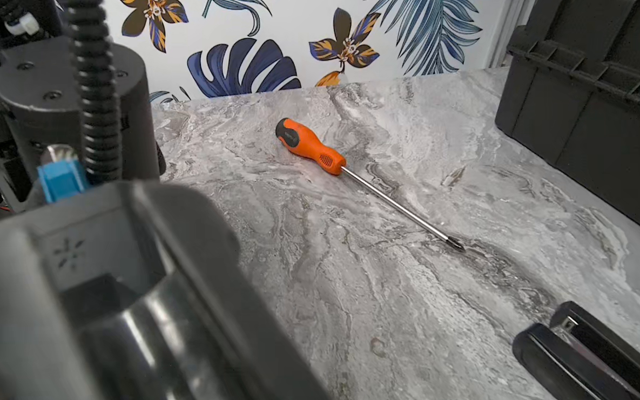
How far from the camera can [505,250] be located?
1.228ft

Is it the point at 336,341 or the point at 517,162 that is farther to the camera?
the point at 517,162

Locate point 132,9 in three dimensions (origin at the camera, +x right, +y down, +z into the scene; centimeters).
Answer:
(-31.2, -29.6, 55.9)

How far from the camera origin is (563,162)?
0.477 m

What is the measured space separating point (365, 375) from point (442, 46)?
0.677 m

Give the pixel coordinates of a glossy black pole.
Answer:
(171, 377)

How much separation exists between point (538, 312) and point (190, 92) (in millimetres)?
600

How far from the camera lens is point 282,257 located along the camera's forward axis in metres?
0.340

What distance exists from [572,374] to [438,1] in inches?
25.32

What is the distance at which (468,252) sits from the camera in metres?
0.368

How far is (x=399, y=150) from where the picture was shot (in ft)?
1.661

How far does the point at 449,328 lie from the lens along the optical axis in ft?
0.983

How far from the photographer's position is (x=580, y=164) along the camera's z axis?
1.504 feet

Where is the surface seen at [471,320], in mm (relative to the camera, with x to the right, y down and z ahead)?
(111, 87, 309)

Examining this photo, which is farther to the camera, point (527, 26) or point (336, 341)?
point (527, 26)

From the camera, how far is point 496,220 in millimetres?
409

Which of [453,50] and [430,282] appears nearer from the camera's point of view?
[430,282]

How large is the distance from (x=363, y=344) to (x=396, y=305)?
0.047m
